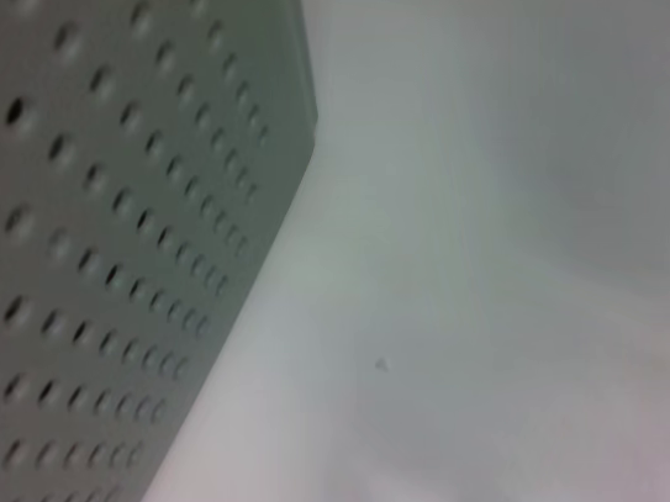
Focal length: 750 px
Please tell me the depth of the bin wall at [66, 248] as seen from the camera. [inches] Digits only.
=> 4.0
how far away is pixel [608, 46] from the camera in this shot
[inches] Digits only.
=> 8.8
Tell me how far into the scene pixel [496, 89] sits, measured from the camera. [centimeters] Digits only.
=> 22.5
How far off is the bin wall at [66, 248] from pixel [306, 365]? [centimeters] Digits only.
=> 11.6
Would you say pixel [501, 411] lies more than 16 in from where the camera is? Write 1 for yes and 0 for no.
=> 0
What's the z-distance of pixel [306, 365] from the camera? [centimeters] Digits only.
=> 20.9
